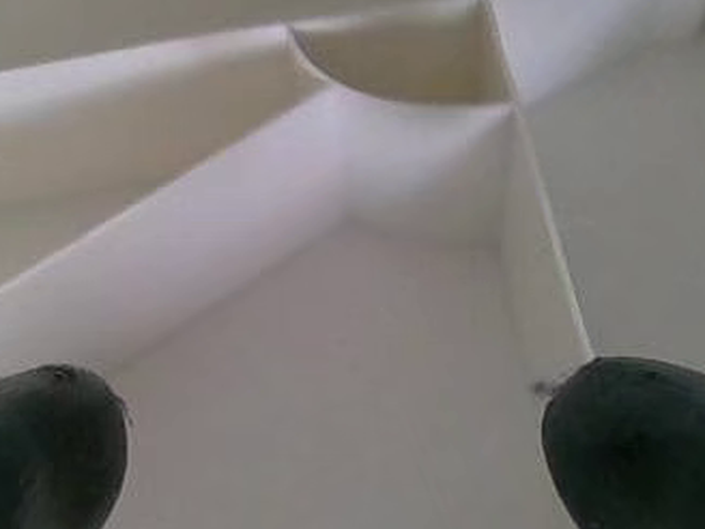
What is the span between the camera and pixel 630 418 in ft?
0.282

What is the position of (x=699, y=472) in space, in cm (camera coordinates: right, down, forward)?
(2.9, 1.7, 7.4)

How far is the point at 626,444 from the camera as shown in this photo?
87 millimetres

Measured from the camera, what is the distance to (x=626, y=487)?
0.087m

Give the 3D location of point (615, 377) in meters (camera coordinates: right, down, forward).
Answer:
(0.027, 0.012, 0.092)

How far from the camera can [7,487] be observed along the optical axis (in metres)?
0.067

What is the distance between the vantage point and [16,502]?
0.218 feet

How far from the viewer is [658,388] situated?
0.085m

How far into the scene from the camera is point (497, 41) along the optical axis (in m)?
0.196

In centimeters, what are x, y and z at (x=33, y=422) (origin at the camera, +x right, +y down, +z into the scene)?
(-2.9, 1.4, 7.6)

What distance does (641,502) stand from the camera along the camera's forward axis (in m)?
0.084

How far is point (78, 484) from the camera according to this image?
0.274 feet
